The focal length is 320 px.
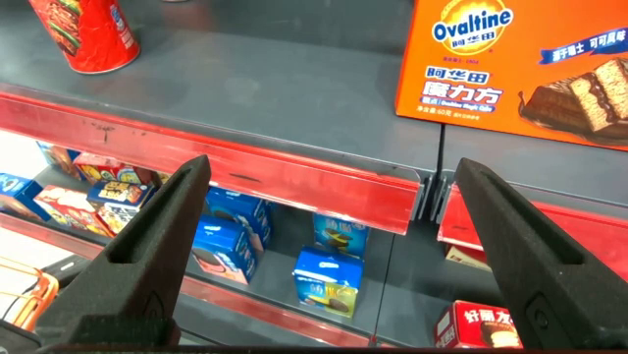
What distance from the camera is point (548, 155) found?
21.6cm

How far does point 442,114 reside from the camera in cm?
23.4

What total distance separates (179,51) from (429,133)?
27.1cm

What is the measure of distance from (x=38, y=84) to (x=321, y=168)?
0.969ft

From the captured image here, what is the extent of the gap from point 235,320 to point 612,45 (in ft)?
2.374

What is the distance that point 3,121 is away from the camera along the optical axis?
321mm

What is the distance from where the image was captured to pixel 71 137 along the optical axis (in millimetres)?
299

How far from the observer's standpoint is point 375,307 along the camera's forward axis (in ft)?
1.931

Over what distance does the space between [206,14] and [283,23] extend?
10.5 centimetres

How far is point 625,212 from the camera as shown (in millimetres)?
185

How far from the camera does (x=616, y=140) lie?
0.209m

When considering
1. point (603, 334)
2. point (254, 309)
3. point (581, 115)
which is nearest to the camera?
point (603, 334)

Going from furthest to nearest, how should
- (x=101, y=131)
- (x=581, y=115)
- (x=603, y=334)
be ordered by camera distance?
(x=101, y=131), (x=581, y=115), (x=603, y=334)

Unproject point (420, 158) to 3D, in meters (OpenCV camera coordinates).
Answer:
(0.074, -0.012, 0.222)

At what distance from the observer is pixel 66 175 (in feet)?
2.567

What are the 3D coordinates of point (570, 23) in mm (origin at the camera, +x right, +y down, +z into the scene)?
(139, -83, 171)

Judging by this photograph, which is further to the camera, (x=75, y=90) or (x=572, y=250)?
(x=75, y=90)

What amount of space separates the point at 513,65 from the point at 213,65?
0.257 meters

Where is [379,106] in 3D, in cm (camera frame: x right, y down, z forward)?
(5.4, -5.7, 26.0)

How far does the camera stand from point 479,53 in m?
0.196

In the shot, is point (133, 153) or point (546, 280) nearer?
point (546, 280)

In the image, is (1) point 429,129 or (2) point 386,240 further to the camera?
(2) point 386,240

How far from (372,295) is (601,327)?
57.6 cm
